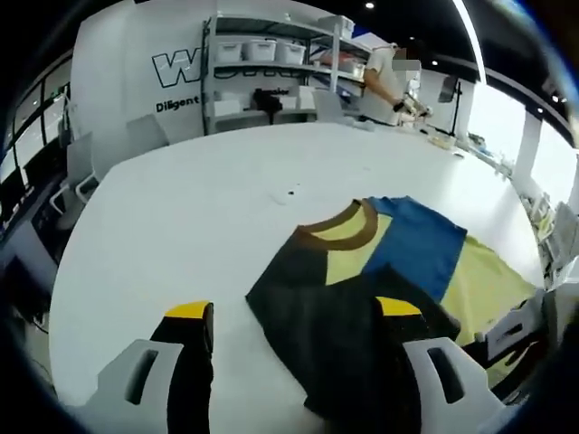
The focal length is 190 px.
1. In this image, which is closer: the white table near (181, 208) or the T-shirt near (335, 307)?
Should be the T-shirt.
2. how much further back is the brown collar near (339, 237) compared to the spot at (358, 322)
The brown collar near (339, 237) is farther by 9.3 cm.
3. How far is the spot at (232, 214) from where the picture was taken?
Around 27.3 cm.
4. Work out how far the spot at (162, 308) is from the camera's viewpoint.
14.5 cm from the camera.
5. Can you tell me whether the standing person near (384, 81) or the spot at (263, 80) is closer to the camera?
The standing person near (384, 81) is nearer the lens.
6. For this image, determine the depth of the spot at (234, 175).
I'd estimate 37.9 cm.
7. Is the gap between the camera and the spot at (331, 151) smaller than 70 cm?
Yes
